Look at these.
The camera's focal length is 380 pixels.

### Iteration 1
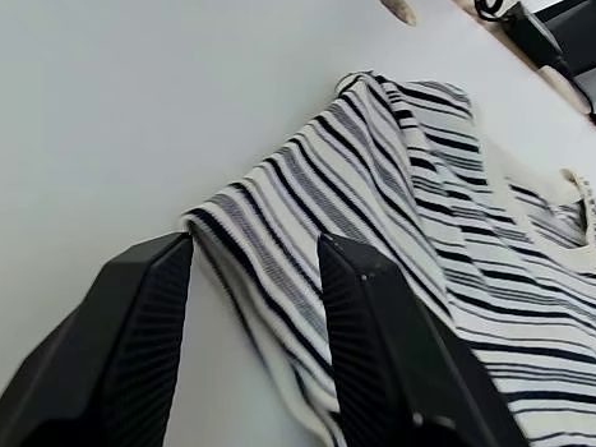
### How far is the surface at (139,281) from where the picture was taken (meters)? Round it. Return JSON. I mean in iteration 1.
{"estimate_m": 0.07}


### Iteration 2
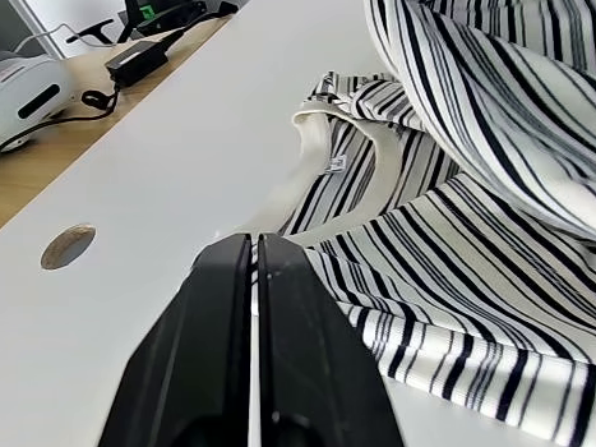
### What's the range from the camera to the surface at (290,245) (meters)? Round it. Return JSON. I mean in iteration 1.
{"estimate_m": 0.12}

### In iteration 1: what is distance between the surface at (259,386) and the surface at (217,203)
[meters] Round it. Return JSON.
{"estimate_m": 0.06}

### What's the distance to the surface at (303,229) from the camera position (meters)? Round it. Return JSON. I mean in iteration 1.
{"estimate_m": 0.13}

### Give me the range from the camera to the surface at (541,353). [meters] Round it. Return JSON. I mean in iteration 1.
{"estimate_m": 0.19}

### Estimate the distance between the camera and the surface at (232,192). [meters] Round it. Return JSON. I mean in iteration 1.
{"estimate_m": 0.12}

